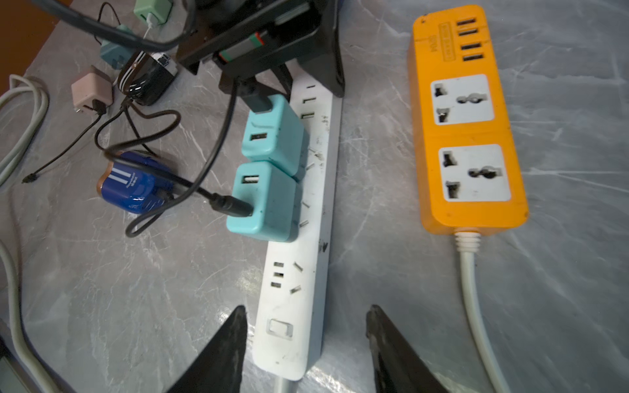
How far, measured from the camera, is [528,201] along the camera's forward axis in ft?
0.486

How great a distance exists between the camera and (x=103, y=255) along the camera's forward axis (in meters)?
0.242

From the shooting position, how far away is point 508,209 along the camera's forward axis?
12.4 cm

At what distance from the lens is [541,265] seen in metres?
0.137

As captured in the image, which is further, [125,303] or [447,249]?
[125,303]

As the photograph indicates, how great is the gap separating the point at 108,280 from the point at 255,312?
17.4cm

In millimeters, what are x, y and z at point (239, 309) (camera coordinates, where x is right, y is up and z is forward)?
(-28, -46, 92)

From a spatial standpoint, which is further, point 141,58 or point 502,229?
point 141,58

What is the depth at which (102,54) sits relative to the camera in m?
0.313

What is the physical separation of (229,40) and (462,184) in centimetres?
15.5

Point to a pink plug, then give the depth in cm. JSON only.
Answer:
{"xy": [92, 92], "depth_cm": 29.4}

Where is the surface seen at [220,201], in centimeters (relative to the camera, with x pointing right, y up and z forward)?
(-4.5, -0.4, 11.4)

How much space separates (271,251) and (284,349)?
2.22 inches

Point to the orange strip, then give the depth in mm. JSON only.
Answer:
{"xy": [466, 136], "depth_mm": 141}

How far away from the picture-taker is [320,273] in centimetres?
15.0

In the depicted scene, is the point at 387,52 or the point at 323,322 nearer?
the point at 323,322

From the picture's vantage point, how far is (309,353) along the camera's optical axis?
5.22 inches

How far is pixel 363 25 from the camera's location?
0.229 meters

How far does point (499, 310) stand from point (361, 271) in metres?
0.085

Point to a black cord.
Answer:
(230, 207)

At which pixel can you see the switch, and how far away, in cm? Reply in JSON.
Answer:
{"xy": [280, 328], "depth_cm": 14.0}
